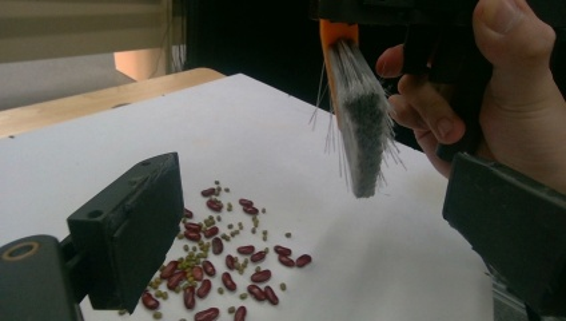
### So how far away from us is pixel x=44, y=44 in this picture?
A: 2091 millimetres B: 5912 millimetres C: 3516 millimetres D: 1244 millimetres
D

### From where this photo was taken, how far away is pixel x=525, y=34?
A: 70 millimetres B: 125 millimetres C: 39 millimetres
B

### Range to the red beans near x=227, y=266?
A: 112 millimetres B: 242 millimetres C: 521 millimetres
B

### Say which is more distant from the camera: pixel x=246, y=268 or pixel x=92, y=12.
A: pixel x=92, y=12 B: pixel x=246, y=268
A

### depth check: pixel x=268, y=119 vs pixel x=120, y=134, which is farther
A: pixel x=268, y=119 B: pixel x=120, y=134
A

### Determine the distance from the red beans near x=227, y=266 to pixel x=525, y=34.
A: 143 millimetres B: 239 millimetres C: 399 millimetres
B

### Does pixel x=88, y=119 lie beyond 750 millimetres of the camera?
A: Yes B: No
B

